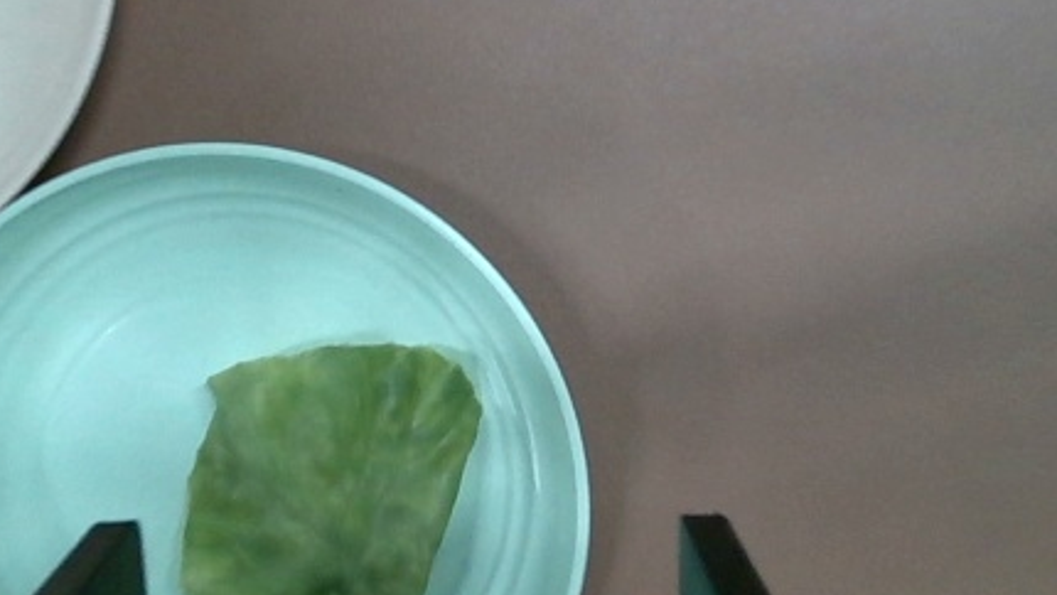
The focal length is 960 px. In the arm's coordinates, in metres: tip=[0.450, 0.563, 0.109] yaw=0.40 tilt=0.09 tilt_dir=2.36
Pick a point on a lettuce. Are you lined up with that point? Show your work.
Lettuce: pixel (330, 517)
Going straight down, the gripper lands at: (446, 402)
Error right in the picture ≈ -0.031 m
Error up in the picture ≈ -0.029 m
Picture right, in the arm's axes = (cos(yaw), sin(yaw)) = (cos(0.40), sin(0.40)) = (0.921, 0.389)
Picture up, in the arm's axes = (-sin(yaw), cos(yaw)) = (-0.389, 0.921)
Move = error right × picture right + error up × picture up = -0.031 × (0.921, 0.389) + (-0.029) × (-0.389, 0.921) = (-0.017, -0.039) m
Goal = tip + move = (0.450, 0.563) + (-0.017, -0.039) = (0.433, 0.524) m
Distance to move = √((-0.017)² + (-0.039)²) = 0.043 m
Lined up (within 0.02 m)? 0.043 ≥ 0.02, so no
